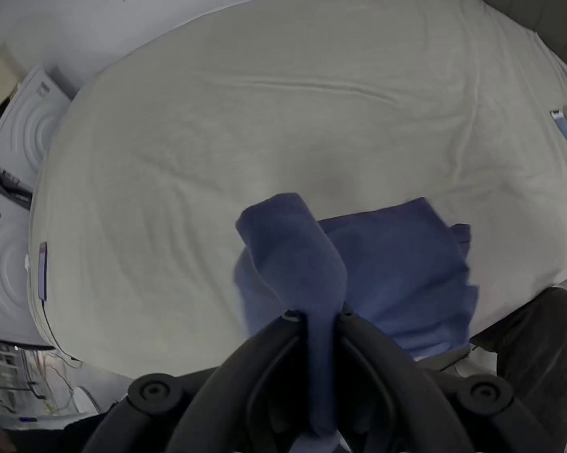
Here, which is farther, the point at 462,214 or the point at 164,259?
the point at 164,259

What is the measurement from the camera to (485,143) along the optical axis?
8.97 inches

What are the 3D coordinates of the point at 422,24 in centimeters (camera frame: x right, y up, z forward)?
(31.0, 47.8, 31.5)

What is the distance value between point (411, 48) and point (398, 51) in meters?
0.035

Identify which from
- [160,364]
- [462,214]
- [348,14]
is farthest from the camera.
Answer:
[348,14]

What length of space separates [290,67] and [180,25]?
0.711 m

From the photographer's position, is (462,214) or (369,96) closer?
(462,214)

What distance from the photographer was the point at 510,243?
191 millimetres

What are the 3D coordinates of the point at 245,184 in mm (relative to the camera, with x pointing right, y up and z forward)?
(-52, 55, 300)

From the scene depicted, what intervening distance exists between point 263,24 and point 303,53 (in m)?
0.221

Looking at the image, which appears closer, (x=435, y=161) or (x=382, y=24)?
(x=435, y=161)

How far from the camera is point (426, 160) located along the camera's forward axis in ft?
0.811

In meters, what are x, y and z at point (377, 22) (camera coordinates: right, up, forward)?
(0.200, 0.474, 0.346)

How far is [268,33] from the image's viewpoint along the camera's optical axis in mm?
406

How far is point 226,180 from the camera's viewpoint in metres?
0.310

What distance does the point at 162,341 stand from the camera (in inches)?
11.03

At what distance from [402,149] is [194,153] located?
1.028ft

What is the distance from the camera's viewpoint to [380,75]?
0.979ft

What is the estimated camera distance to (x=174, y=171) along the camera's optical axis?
340mm

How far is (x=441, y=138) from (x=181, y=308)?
431 mm

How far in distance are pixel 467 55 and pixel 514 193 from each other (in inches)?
12.88

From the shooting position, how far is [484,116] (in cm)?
23.5

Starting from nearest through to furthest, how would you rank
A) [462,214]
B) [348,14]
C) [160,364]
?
[462,214] < [160,364] < [348,14]
